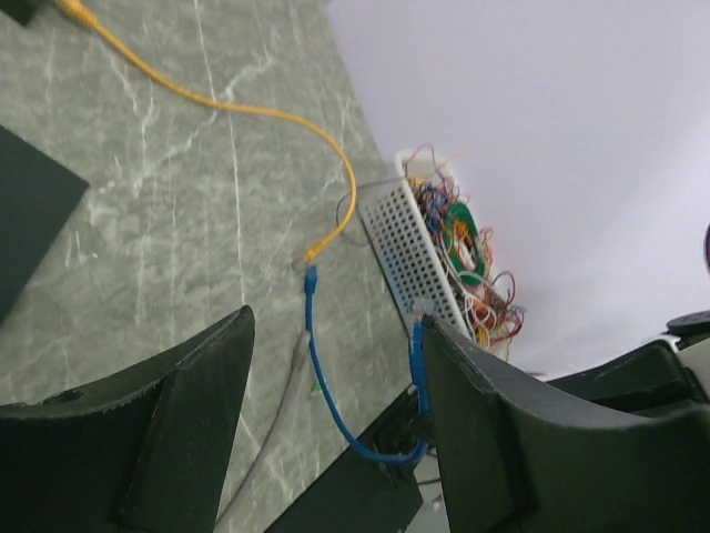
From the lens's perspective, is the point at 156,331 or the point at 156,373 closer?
the point at 156,373

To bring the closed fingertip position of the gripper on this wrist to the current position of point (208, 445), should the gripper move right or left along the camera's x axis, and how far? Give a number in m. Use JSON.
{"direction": "left", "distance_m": 0.030}

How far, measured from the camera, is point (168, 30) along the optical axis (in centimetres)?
46.6

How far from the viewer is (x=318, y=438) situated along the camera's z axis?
44.6cm

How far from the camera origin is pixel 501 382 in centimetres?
8.6

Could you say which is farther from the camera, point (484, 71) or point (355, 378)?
point (484, 71)

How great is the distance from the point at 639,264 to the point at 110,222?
2.419ft

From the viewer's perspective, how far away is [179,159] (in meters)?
0.418

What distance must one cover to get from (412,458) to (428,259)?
255 mm

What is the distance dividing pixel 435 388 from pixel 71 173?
0.982 ft

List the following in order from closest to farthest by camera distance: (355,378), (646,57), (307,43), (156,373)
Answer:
1. (156,373)
2. (355,378)
3. (646,57)
4. (307,43)

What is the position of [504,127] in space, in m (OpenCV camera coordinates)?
(0.262, -0.247, 0.750)

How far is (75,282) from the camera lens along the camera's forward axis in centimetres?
30.4

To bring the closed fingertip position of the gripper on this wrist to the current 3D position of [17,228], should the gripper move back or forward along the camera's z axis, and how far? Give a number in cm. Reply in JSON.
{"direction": "forward", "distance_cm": 11.3}

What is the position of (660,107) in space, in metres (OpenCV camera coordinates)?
(0.457, -0.241, 0.638)

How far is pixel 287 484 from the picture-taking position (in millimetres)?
394

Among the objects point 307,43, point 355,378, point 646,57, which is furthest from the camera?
point 307,43

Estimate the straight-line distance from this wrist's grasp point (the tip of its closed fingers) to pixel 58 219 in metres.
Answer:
0.237

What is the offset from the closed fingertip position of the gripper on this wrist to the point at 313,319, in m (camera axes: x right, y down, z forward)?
(-0.040, 0.040, 0.353)

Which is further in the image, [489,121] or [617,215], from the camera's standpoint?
[489,121]

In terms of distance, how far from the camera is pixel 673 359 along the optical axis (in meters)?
0.195

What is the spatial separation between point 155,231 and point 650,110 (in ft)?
2.314

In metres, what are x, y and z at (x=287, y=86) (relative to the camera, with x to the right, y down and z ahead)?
(-0.096, -0.268, 0.632)

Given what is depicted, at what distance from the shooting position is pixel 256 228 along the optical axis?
0.477m

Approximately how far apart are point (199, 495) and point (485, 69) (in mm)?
804

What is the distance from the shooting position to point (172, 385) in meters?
0.086

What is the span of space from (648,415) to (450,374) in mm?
138
